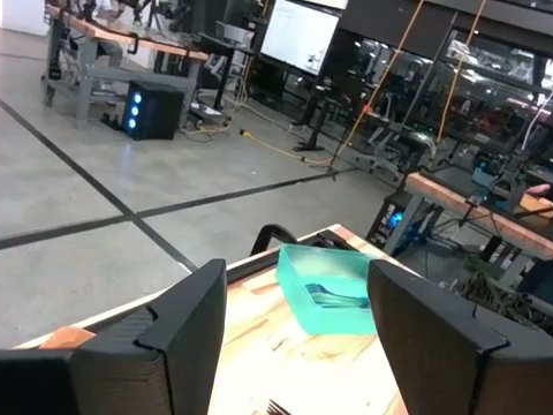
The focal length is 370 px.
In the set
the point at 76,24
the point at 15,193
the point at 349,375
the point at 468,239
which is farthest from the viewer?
the point at 468,239

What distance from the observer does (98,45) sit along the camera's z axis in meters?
3.071

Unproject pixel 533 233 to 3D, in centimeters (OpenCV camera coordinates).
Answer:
(116.8, 11.8, 172.1)

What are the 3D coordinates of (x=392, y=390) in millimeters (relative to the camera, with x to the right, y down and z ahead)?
(178, 282, 576)

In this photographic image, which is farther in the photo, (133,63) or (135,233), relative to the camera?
(133,63)

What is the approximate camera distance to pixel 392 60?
13.482 ft

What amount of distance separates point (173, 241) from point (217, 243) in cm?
27.4

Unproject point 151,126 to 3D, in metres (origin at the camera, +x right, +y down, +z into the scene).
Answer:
(-1.129, -0.730, 3.321)

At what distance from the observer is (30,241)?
174.4cm

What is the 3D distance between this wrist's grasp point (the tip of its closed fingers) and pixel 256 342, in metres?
0.492

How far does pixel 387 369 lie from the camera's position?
61.4 centimetres

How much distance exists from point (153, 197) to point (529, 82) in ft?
12.394

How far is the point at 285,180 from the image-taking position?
364.2cm

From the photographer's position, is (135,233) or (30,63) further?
(30,63)

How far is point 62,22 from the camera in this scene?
111.72 inches

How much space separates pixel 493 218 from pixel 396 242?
0.596 m

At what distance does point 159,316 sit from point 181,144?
3654mm

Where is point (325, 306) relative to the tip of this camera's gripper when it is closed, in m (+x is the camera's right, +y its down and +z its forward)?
(0.083, 0.162, 0.581)

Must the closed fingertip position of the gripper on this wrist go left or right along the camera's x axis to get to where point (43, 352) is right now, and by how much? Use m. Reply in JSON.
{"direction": "left", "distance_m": 0.029}

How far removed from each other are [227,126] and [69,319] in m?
3.508

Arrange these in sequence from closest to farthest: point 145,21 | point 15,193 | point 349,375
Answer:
1. point 349,375
2. point 15,193
3. point 145,21

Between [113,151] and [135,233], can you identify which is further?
[113,151]

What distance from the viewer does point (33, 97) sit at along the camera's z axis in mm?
3335

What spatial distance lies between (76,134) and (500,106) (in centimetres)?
408.0

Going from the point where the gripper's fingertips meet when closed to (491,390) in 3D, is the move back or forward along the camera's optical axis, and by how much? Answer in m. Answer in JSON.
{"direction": "back", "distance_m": 0.050}

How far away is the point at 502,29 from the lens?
380.1 centimetres

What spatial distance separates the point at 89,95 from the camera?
9.911 ft
